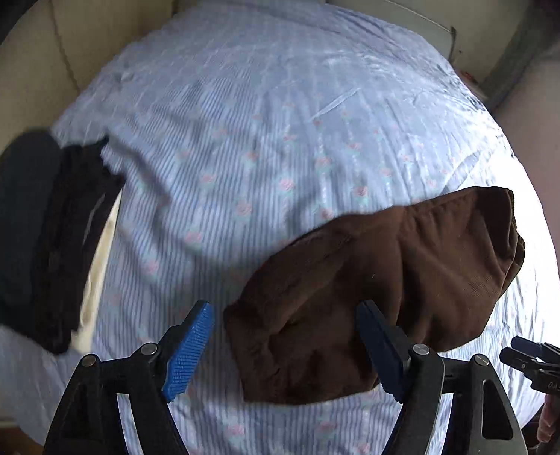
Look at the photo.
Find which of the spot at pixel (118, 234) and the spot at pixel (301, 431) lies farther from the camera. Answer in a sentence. Of the spot at pixel (118, 234) and the spot at pixel (301, 431), the one farther from the camera is the spot at pixel (118, 234).
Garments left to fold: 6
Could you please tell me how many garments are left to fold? 6 garments
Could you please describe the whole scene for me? A crumpled brown garment lies on a bed covered with a pale blue striped sheet that has small pinkish floral marks. Black gripper parts with blue tips reach in from the bottom, and more black hardware shows at the right edge. A blurry black item sits at the left side.
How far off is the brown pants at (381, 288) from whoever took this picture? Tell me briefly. The brown pants at (381, 288) sit 18.2 centimeters from the camera.
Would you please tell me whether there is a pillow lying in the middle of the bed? No, there is no pillow in the middle of the bed.
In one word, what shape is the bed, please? Rectangular
